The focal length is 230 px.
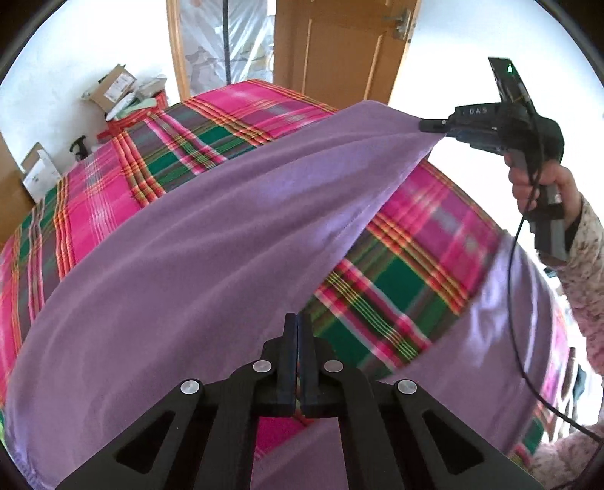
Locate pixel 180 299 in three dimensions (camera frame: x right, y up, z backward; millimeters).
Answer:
(-84, -28, -147)

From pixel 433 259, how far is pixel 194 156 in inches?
10.75

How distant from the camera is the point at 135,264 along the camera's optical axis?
0.492 ft

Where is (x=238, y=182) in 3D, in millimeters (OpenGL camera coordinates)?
(-55, 70, -198)

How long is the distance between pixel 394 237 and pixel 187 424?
0.196 meters

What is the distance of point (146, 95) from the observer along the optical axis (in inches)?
23.58

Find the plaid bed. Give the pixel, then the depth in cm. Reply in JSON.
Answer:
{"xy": [234, 113], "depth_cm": 28.5}

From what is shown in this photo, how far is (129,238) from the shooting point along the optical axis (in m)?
0.164

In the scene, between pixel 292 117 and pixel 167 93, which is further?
pixel 167 93

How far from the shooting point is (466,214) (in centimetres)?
21.9

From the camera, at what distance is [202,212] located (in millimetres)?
177

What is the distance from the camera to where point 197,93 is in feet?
3.677

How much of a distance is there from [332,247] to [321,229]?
0.054ft

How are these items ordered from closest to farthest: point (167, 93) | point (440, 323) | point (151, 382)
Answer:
1. point (151, 382)
2. point (440, 323)
3. point (167, 93)

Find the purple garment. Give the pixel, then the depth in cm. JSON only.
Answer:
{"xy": [227, 234], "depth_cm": 16.9}

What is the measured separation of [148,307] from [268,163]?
0.540ft

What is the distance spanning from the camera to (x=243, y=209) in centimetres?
18.2

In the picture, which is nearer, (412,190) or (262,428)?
(262,428)

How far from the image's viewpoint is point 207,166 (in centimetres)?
22.2
